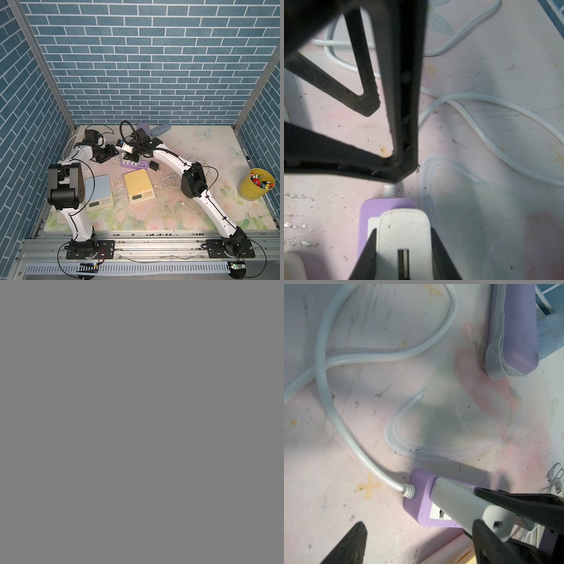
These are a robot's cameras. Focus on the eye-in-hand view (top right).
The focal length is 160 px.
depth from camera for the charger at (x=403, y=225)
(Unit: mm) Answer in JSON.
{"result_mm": 77}
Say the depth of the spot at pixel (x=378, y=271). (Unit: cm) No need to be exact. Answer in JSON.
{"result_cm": 7}
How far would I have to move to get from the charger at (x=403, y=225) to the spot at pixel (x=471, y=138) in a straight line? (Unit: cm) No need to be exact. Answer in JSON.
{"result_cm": 16}
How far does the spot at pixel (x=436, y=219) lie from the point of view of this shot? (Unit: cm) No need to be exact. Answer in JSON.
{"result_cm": 17}
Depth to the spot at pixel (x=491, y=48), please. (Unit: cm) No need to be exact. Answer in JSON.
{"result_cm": 29}
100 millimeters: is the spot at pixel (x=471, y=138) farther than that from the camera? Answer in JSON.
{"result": true}
